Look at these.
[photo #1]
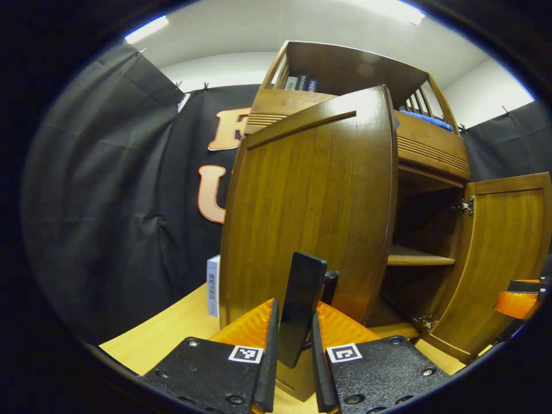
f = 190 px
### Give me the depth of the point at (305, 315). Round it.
11 cm

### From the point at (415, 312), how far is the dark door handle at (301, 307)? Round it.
59 cm

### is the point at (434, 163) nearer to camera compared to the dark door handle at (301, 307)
No

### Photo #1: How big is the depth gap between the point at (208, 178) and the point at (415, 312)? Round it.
54 cm

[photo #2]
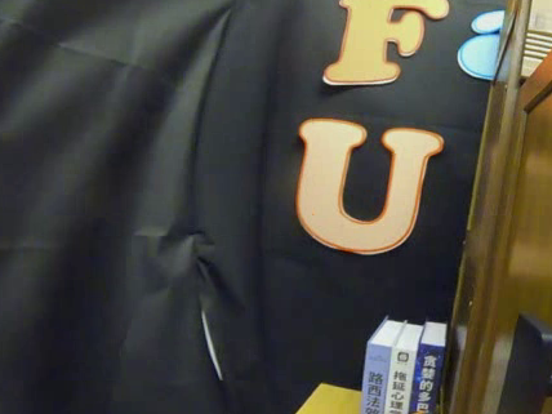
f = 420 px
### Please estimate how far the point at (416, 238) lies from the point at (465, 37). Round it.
54 cm

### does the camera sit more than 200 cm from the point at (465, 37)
No

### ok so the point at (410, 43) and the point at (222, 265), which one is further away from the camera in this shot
The point at (222, 265)

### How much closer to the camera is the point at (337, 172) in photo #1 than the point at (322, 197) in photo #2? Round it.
77 cm

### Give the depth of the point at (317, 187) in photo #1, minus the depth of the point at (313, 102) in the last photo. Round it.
-78 cm

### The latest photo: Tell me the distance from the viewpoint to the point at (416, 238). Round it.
84 cm

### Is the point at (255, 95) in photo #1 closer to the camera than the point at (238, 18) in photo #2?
Yes

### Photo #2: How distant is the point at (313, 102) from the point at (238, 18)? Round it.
40 cm

